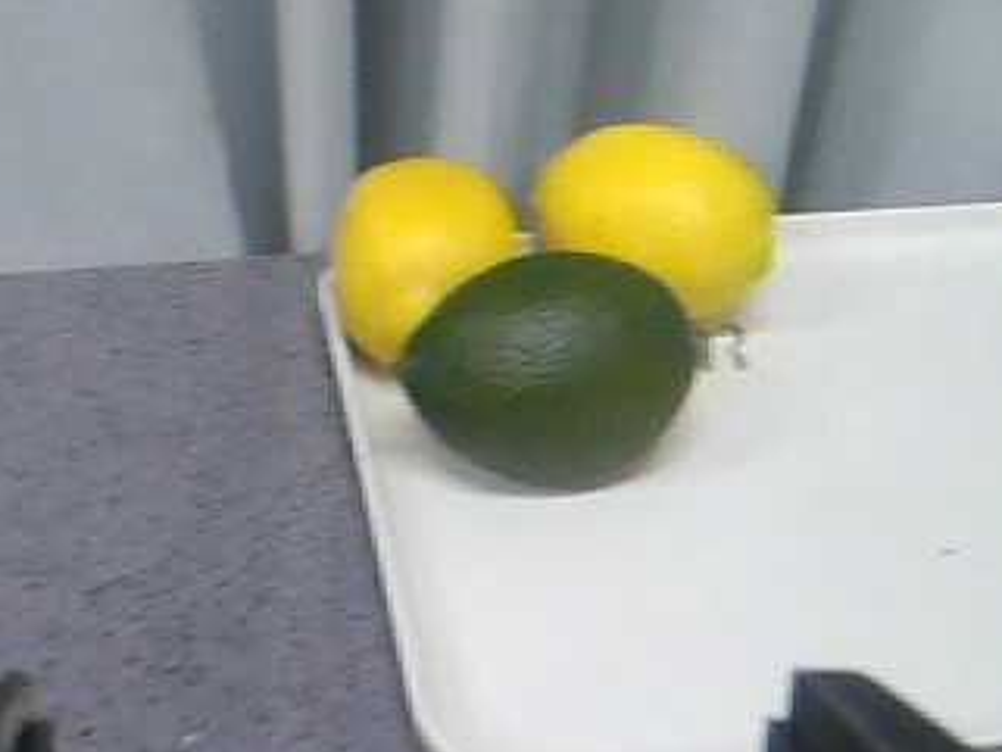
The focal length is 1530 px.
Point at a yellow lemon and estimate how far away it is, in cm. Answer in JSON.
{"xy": [657, 198], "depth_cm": 49.3}
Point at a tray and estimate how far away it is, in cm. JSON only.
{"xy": [969, 478], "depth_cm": 46.3}
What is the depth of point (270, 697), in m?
0.384
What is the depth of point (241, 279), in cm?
56.2
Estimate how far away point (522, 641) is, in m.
0.399
